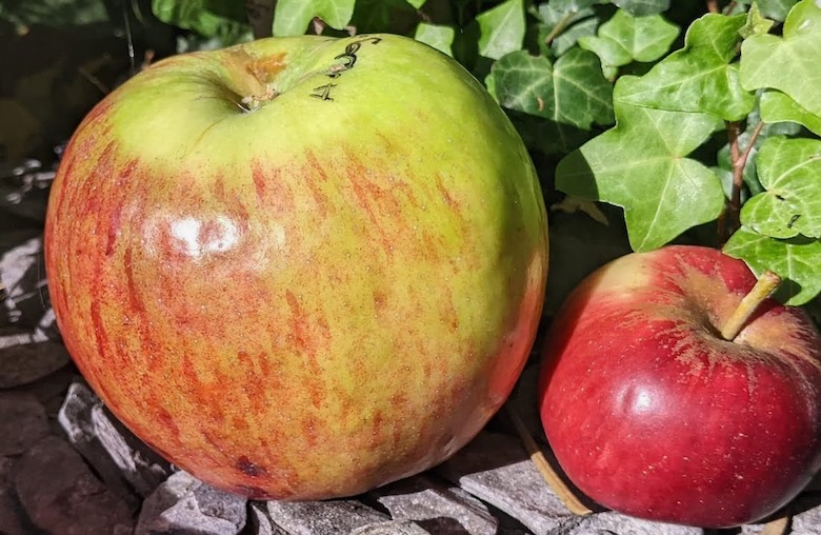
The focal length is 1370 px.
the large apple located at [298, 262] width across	0.106 meters
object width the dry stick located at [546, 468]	0.003 meters
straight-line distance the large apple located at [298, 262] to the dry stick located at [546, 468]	0.097 meters
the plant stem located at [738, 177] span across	0.003 meters
